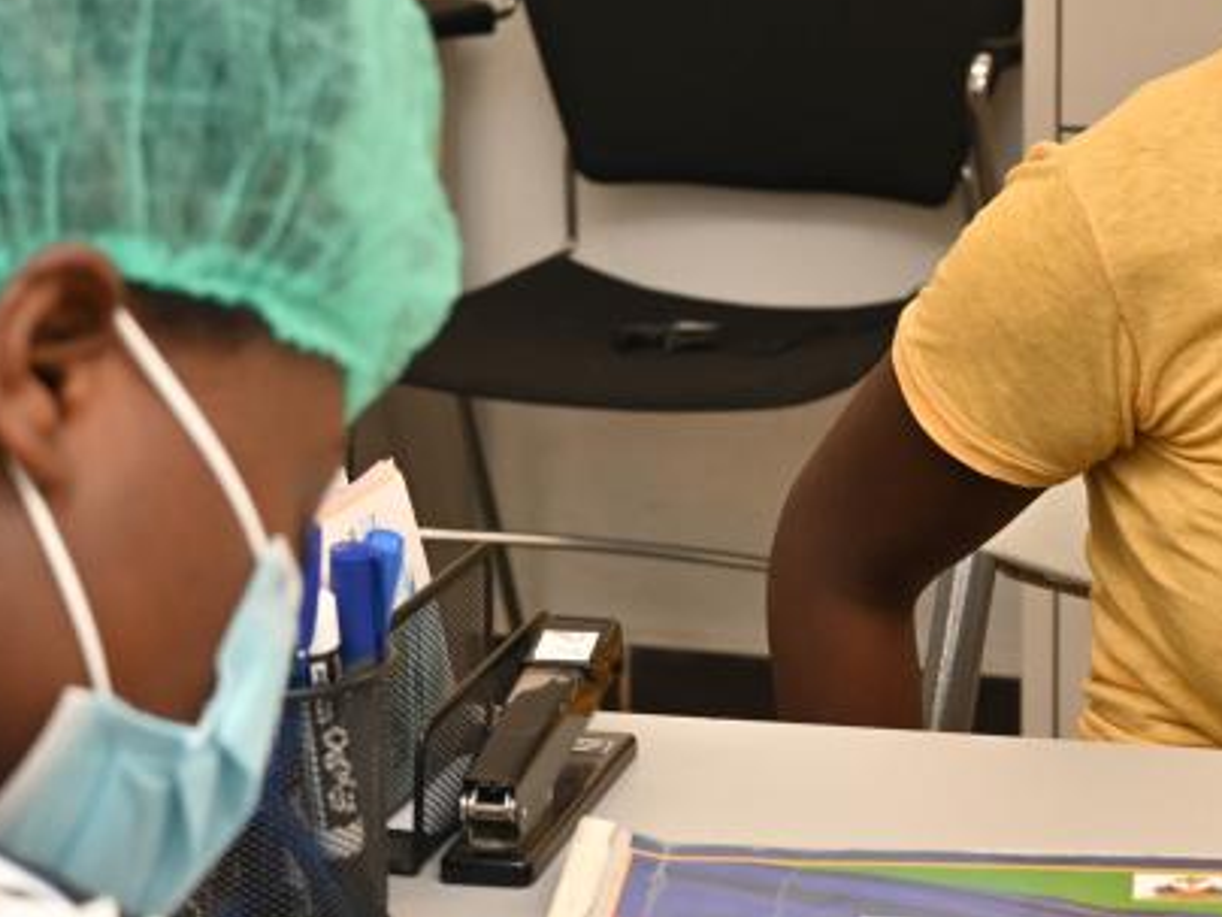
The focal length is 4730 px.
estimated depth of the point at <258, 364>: 1.31 meters
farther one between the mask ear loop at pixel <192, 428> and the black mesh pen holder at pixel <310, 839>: the black mesh pen holder
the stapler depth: 1.81 meters
